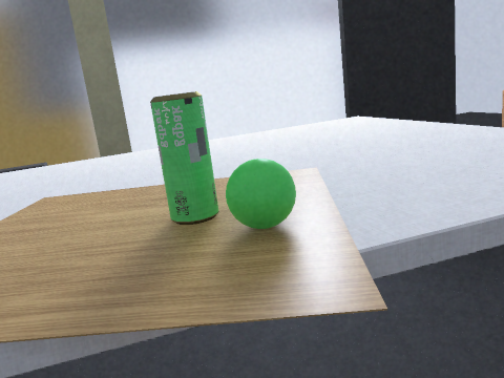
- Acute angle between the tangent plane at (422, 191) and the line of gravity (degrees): 90
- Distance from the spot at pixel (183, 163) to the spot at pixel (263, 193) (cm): 10.2
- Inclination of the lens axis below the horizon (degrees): 14
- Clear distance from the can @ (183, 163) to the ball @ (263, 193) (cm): 3.4
